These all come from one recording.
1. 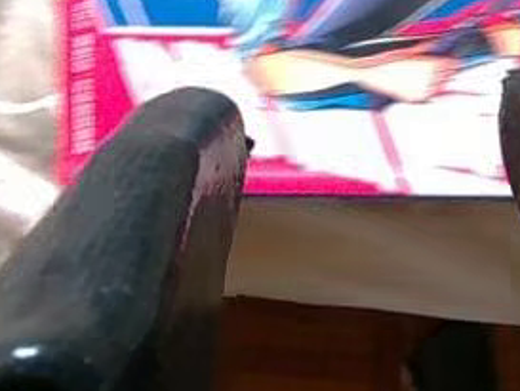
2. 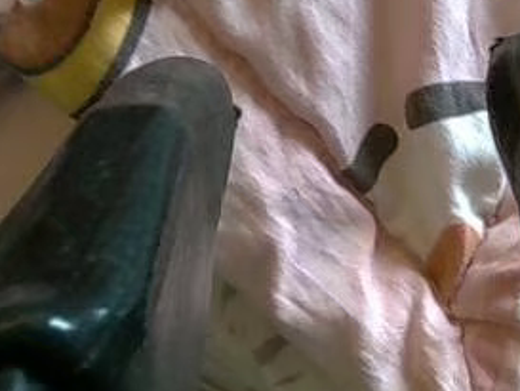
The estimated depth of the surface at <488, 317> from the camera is 21.0cm.
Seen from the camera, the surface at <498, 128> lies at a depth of 10.1cm.
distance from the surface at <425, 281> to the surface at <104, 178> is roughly 17.1cm
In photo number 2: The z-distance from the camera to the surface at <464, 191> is 21.5cm.
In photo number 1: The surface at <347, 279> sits 26.4cm from the camera.
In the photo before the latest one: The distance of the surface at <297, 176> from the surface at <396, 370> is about 48.8cm.
